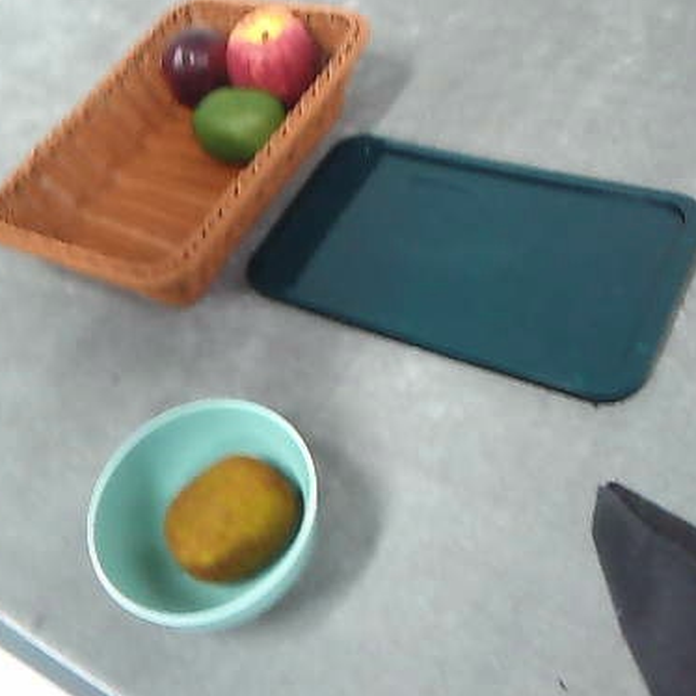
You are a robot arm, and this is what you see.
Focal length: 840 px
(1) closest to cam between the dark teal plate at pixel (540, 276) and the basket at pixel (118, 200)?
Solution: the dark teal plate
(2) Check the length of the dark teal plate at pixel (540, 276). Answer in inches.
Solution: 10.4 inches
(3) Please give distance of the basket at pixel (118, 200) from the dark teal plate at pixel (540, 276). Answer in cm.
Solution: 32.7 centimeters
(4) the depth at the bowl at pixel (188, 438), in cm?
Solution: 46.9 centimeters
